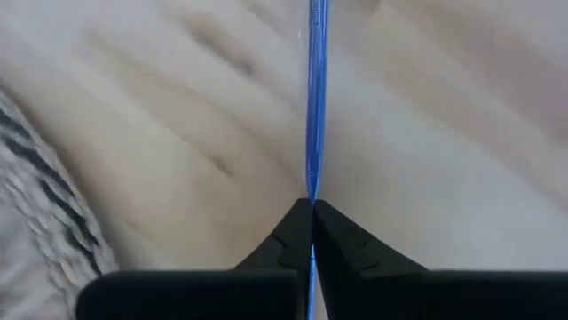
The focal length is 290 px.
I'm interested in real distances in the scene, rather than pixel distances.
**Question:** How far is it from the spot at pixel [527, 26] over to the spot at pixel [405, 132]?
**Answer:** 2.2 in

**Question:** So how far away from us is the spot at pixel [246, 236] in this picture?
**Answer:** 4.3 in

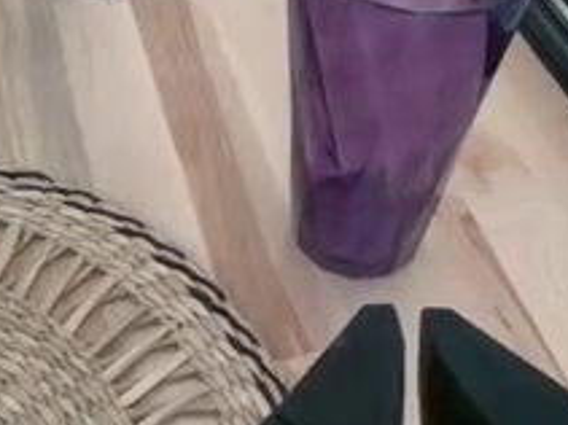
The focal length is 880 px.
**Question:** How far is it from the spot at pixel [117, 157] over to the spot at pixel [284, 125]?
**Answer:** 3.4 in

**Question:** So how far away from us is the spot at pixel [117, 157] in this picture?
**Answer:** 16.9 in

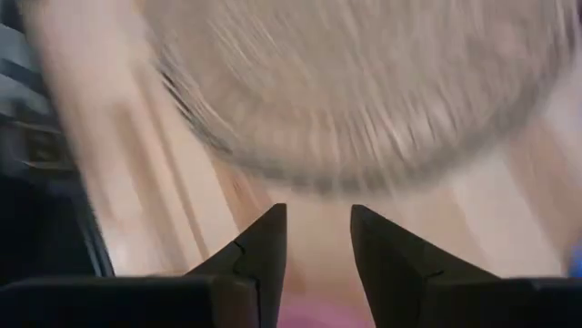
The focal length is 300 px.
**Question:** How far is it from the spot at pixel [63, 299] over to the spot at pixel [531, 125]?
**Answer:** 10.7 in

**Question:** So how far away from us is the spot at pixel [170, 193] in this picture?
**Answer:** 10.6 in

